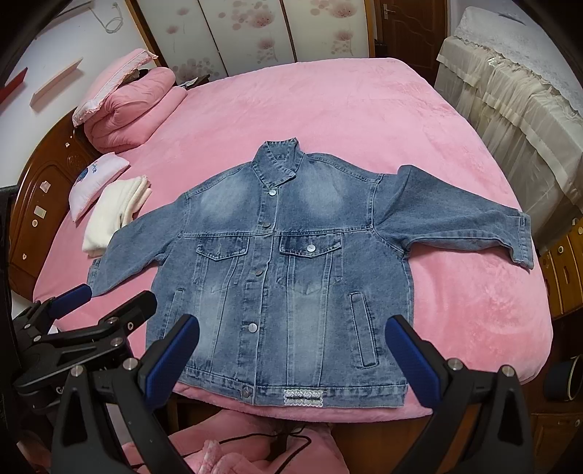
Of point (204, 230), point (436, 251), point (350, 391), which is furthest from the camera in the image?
point (204, 230)

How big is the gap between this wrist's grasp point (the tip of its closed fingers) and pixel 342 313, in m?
0.24

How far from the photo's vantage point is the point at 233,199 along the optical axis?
50.9 centimetres

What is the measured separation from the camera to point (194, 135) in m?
0.77

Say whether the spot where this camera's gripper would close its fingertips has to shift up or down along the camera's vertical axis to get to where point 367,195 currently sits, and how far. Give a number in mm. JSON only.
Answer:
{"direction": "up", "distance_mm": 153}

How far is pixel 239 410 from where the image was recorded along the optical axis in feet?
1.09

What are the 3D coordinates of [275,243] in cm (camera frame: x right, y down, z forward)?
(-3.3, -1.6, 43.3)

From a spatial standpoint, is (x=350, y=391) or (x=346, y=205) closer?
(x=350, y=391)

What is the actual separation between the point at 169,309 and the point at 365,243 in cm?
41.4

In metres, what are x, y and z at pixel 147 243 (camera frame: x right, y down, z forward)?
(-0.390, -0.021, 0.515)

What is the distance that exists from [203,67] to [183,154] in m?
1.60

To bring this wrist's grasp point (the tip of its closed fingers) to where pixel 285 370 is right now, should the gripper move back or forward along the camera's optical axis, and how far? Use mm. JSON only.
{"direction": "forward", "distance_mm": 193}

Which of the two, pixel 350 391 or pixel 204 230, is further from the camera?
pixel 204 230

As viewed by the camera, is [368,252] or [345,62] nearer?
[368,252]

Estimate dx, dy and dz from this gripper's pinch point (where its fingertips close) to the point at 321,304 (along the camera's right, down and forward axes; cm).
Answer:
(4.6, 5.0, 22.9)

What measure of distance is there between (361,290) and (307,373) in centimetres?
16.1

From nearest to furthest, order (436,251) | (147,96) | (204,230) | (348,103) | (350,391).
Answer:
(350,391), (436,251), (204,230), (348,103), (147,96)

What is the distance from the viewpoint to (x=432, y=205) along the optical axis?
0.40m

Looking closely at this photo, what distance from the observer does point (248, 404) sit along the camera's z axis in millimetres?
322

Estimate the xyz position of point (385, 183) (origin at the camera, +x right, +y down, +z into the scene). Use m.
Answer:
(0.207, -0.150, 0.451)

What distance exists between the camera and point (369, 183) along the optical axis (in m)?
0.47

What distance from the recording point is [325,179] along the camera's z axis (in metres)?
0.49

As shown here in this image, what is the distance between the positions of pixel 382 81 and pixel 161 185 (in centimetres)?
98.7

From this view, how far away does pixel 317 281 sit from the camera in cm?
37.5

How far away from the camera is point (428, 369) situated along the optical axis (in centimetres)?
7.3

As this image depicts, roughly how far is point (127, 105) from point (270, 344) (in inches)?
51.56

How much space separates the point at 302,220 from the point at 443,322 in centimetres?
33.1
